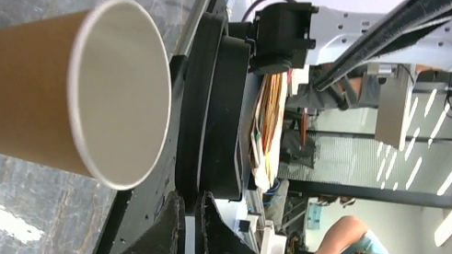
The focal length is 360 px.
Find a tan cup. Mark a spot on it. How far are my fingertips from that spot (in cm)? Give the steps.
Where the fingertips would meet: pixel (191, 198), depth ≈ 14.9 cm
Tan cup: pixel (66, 92), depth ≈ 13.2 cm
Forward = object depth - fingertip depth = 13.2 - 14.9 = -1.7 cm
Right of the fingertips ≈ -4.6 cm
Down from the fingertips ≈ -4.1 cm
Straight-line distance = sqrt(forward^2 + right^2 + down^2) = sqrt((-1.7)^2 + (-4.6)^2 + (-4.1)^2) = 6.4 cm
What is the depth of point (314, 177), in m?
4.19
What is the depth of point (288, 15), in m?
0.47
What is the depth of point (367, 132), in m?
4.04
